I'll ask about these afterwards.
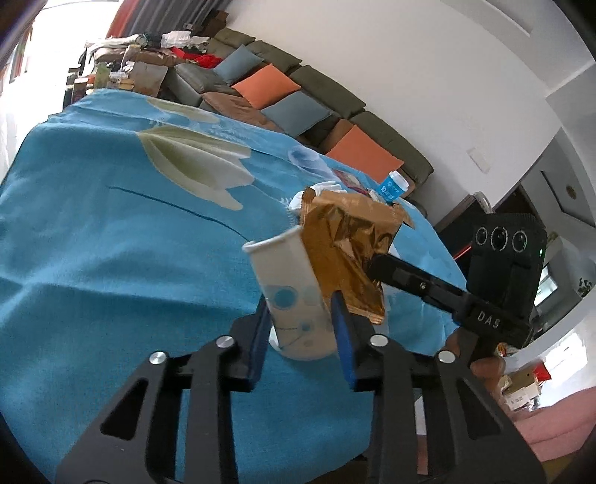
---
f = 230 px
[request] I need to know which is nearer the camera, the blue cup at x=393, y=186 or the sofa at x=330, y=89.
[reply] blue cup
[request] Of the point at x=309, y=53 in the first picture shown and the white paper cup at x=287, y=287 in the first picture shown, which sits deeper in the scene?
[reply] point at x=309, y=53 in the first picture shown
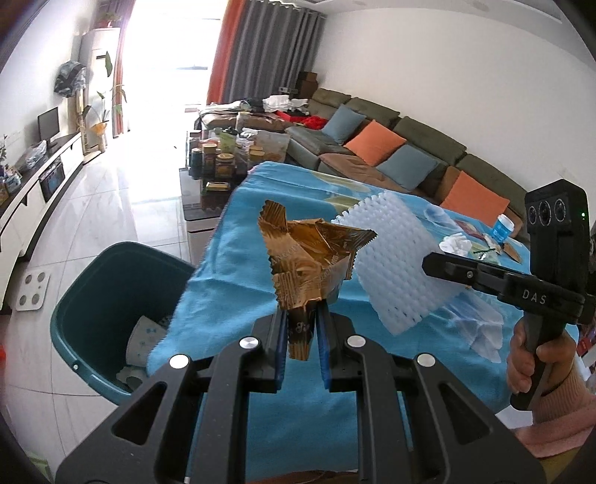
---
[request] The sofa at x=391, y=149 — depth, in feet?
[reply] 6
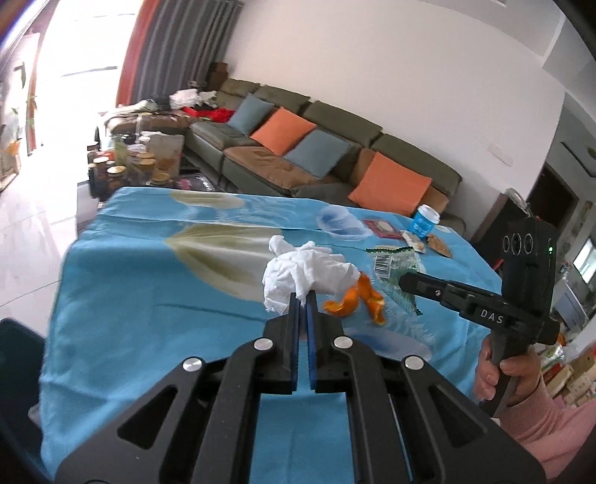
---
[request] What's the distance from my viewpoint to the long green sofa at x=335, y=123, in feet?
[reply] 6
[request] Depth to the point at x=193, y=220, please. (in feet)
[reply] 1
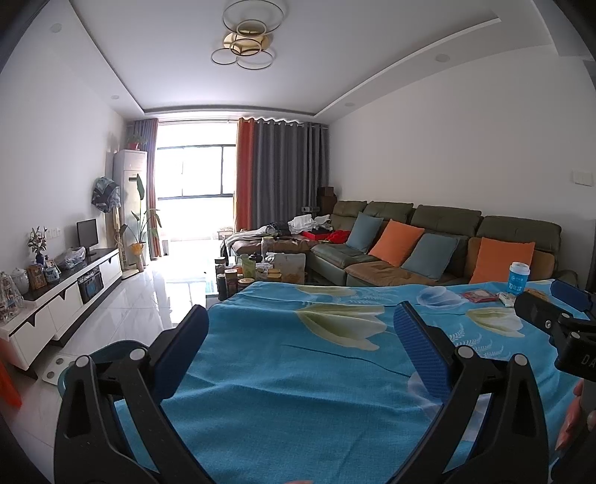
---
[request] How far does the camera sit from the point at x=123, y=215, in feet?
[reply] 8
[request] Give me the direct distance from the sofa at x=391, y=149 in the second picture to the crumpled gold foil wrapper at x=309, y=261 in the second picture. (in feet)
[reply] 6
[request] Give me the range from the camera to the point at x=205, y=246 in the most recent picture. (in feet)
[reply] 13
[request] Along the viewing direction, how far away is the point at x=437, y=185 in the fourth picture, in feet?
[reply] 6
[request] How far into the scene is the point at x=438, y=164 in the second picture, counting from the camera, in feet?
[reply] 5
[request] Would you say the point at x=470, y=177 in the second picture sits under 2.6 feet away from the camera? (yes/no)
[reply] no
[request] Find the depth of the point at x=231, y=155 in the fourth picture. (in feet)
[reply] 12
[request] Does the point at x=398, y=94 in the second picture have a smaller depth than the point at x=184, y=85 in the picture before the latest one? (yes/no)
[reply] yes
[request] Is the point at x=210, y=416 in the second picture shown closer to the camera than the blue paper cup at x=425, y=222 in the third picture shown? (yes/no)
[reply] yes
